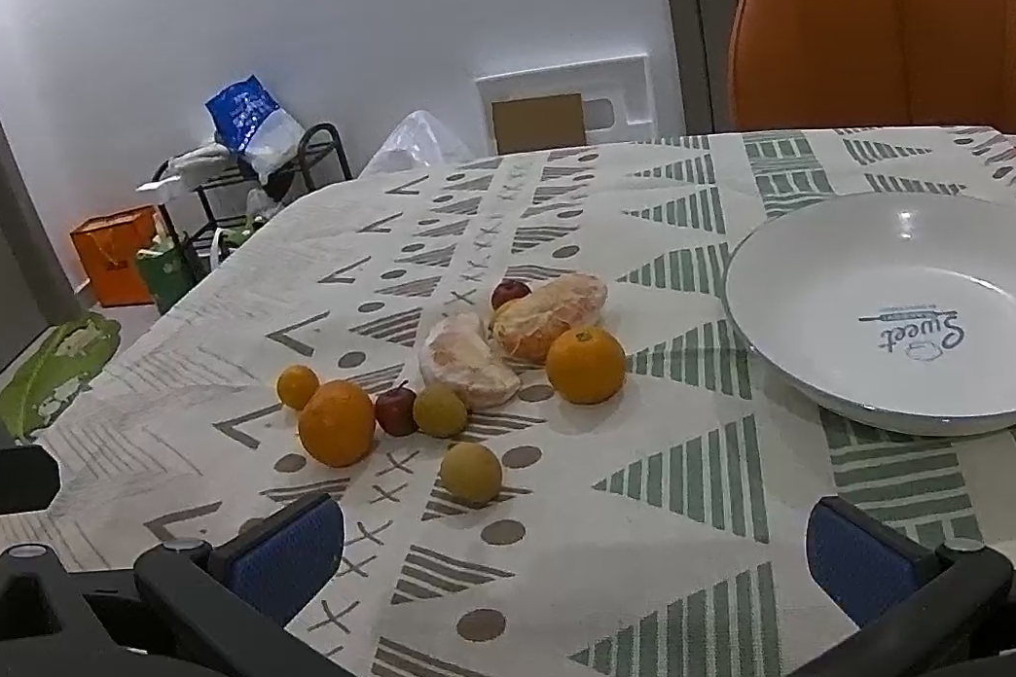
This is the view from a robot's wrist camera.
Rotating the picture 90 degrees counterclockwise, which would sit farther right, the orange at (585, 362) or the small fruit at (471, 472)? The small fruit.
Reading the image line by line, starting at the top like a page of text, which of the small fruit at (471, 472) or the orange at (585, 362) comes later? The small fruit.
